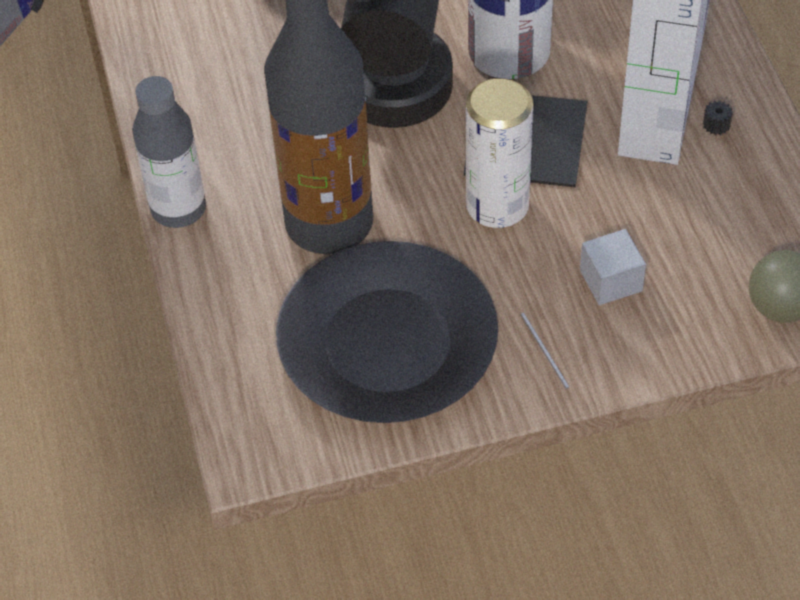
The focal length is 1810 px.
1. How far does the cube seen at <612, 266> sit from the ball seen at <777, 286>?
I'd say 0.4 ft.
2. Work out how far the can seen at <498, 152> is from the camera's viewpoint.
About 4.7 ft from the camera.
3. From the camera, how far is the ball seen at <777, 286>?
Its depth is about 4.6 ft.
